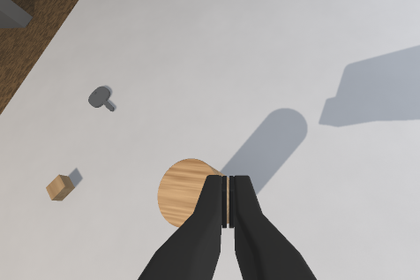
### Relative to my gripper, is the block on the left or the right?
A. left
B. right
A

### need to line up on the key, how much each way
A. right 16.3 cm, then up 2.8 cm
B. right 16.3 cm, then down 2.8 cm
C. left 16.3 cm, then down 2.8 cm
D. left 16.3 cm, then up 2.8 cm
D

### From the wrist camera view, how far is the cylinder from the fingertips in centimetres?
3.3 cm

### fingertips to the key, forward component along the approach axis only?
A. 12.1 cm
B. 18.0 cm
C. 26.7 cm
D. 39.7 cm
B

